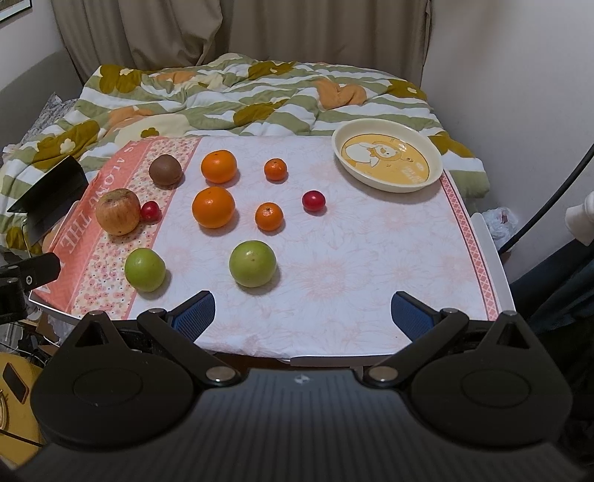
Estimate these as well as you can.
Which object lies further away from the lens, the spot at (491,164) or the spot at (273,320)? the spot at (491,164)
Is the spot at (374,16) at a shallower depth than the spot at (351,342)? Write 1 for yes and 0 for no. 0
Work out how far the spot at (129,382) is from the camera's viewpoint. 4.6 cm
How far does the spot at (273,320) sit from the spot at (351,342)? 8.9 cm
how far away is the spot at (164,432) from the camera in this shot 3.5 cm
Could you tell me how far apart the spot at (374,16) and the spot at (164,432) really are? 167.4 cm
